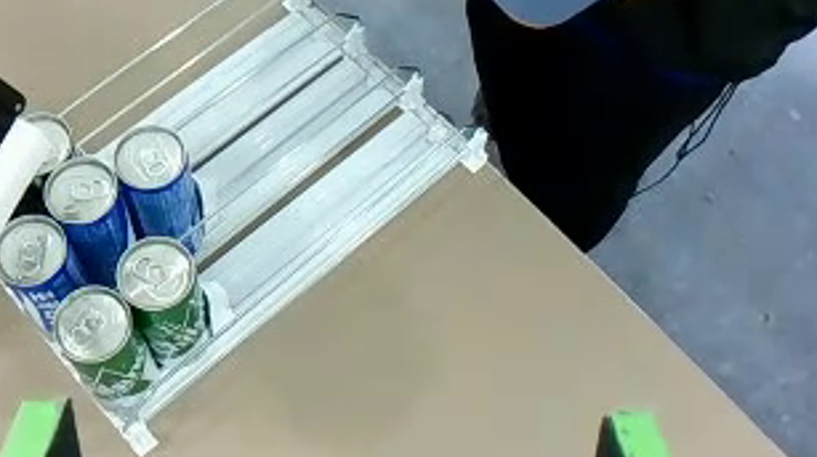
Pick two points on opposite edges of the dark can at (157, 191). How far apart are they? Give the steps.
Actual size ≈ 5.0 cm
Edges: (128, 202), (196, 178)
Apparent size = √((196 − 128)² + (202 − 178)²) = 72 px
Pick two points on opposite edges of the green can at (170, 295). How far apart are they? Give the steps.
Actual size ≈ 4.5 cm
Edges: (135, 312), (198, 283)
Apparent size = √((198 − 135)² + (312 − 283)²) = 69 px
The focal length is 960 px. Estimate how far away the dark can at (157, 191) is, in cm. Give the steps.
Distance from the camera = focal length × actual size ÷ apparent size = 960 × 5.0 ÷ 72 = 66.7 cm
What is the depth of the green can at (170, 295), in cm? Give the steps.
Distance from the camera = focal length × actual size ÷ apparent size = 960 × 4.5 ÷ 69 = 62.6 cm
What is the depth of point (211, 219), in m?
0.784
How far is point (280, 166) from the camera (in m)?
0.810
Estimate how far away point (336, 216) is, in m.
0.787
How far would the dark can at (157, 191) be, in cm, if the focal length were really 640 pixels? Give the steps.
Distance from the camera = focal length × actual size ÷ apparent size = 640 × 5.0 ÷ 72 = 44.4 cm
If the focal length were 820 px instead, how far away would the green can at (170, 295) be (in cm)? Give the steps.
Distance from the camera = focal length × actual size ÷ apparent size = 820 × 4.5 ÷ 69 = 53.5 cm
